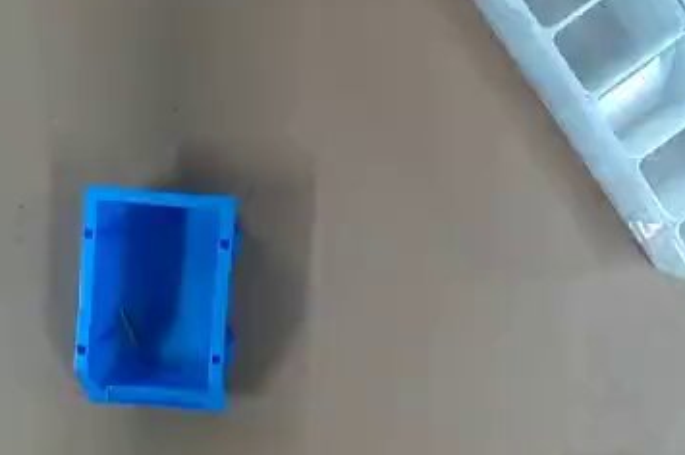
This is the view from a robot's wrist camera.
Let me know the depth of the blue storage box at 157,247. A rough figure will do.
636 mm
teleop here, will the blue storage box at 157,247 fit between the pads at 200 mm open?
yes
